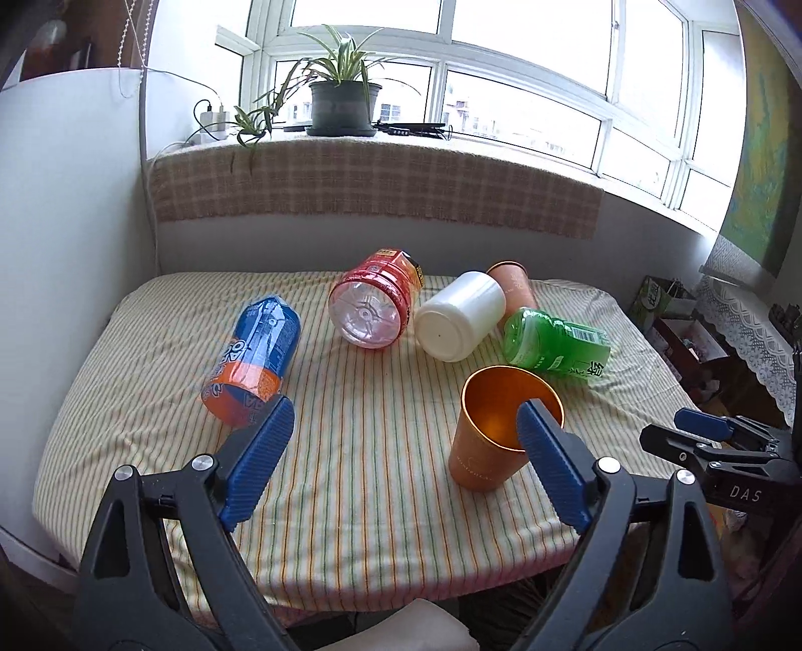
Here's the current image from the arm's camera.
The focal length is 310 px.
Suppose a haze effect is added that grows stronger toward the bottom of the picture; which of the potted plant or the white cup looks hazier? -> the white cup
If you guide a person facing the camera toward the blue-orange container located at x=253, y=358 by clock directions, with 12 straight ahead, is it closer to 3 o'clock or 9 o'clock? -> 3 o'clock
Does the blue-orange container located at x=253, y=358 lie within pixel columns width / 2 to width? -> no
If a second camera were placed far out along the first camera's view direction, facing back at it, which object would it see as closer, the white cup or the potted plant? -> the potted plant
